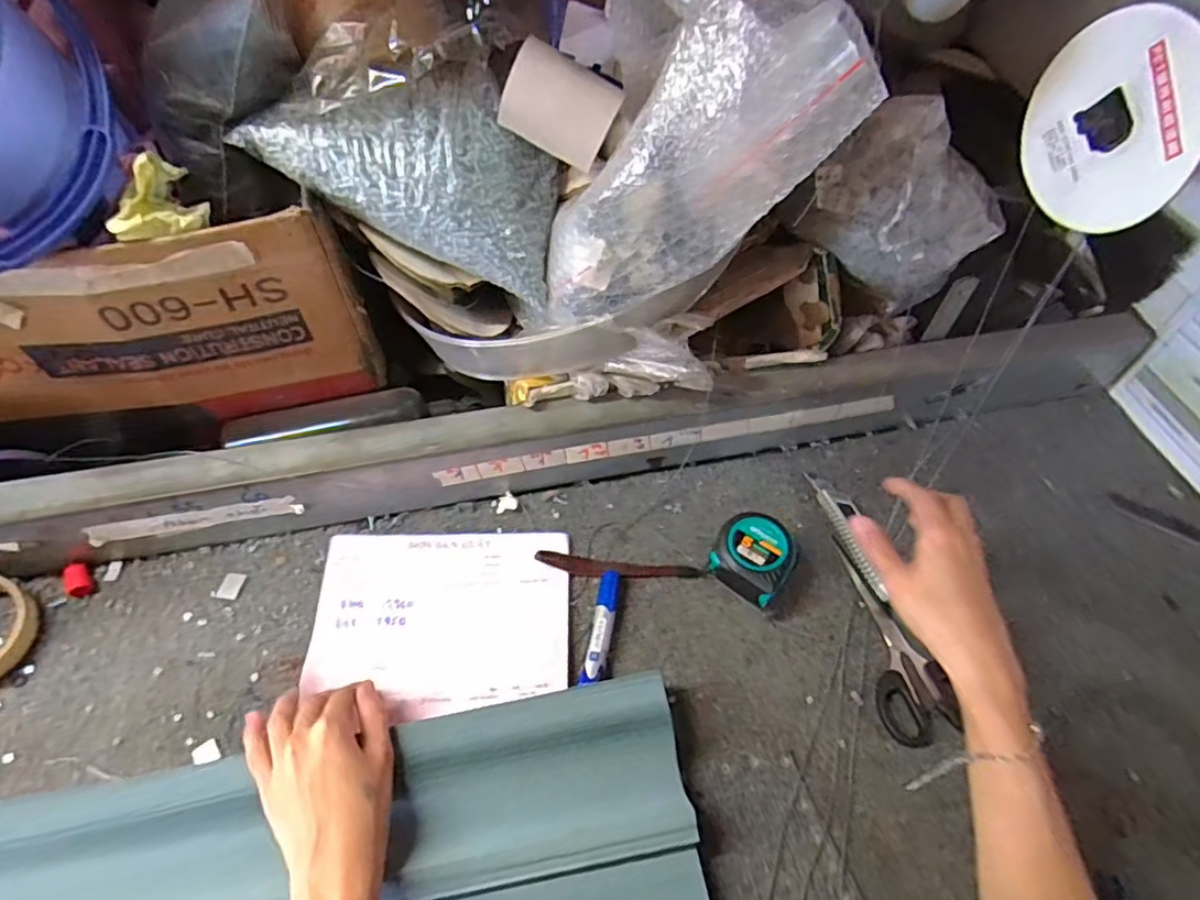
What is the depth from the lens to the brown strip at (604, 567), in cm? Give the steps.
Edges: (534, 556), (707, 574)
Actual size across the view ≈ 14.3 cm
Size in the image = √((707 - 534)² + (574 - 556)²) = 174 px
Focal length ≈ 630 px
Depth = focal length · actual size / size in the image = 630 · 14.3 / 174 = 51.8 cm
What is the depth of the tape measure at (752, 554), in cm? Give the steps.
Edges: (776, 518), (730, 589)
Actual size across the view ≈ 6.9 cm
Size in the image = √((776 - 730)² + (589 - 518)²) = 85 px
Depth = focal length · actual size / size in the image = 630 · 6.9 / 85 = 51.1 cm
